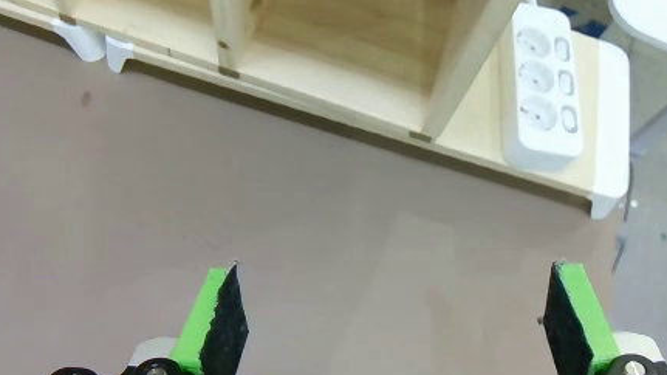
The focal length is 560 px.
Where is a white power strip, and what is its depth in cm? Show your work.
Position in the image: (540, 99)
Endpoints: (501, 88), (577, 84)
Size in pixels = √((577 - 501)² + (88 - 84)²) = 76 px
Actual size ≈ 7.8 cm
Distance = focal length · actual size / size in pixels = 560 · 7.8 / 76 = 57.5 cm
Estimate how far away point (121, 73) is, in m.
0.555
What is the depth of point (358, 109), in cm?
50.8
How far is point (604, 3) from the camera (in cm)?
170.4
